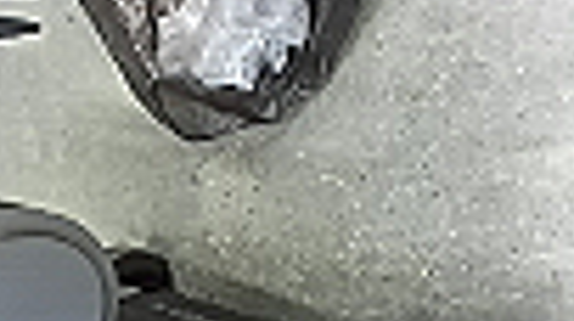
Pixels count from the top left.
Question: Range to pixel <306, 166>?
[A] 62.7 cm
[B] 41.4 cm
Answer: A

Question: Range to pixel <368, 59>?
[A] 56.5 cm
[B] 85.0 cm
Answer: A

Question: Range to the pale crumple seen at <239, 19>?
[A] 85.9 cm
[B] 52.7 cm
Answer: B

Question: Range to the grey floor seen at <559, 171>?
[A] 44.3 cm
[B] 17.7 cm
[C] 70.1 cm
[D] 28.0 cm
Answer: A

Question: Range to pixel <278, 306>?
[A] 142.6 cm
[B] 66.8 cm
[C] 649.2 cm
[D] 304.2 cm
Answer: B

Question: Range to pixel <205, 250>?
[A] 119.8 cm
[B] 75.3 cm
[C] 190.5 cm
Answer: B

